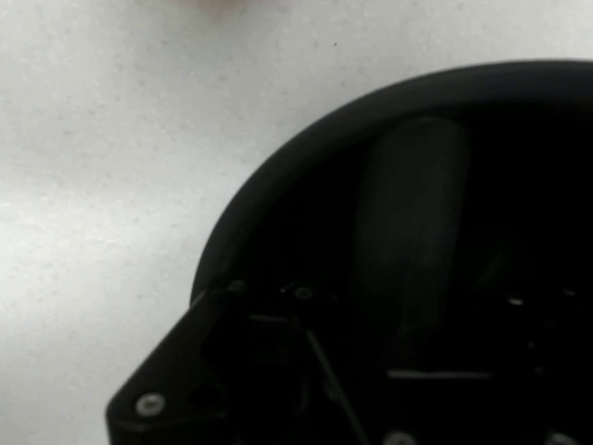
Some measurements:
- what is distance between the spot at (26,280) and the spot at (45,84)
I need it in cm.
- About 11.4 centimeters
- From where this photo was taken, how far away is the spot at (474,39)? I need it in cm.
- About 23.7 centimeters
- What distance separates the spot at (6,240) from the spot at (1,237)? I need it in cm.
- About 0.3 centimeters
- Can you tell how far the spot at (1,237) is from the camera? I need it in cm.
- About 25.3 centimeters
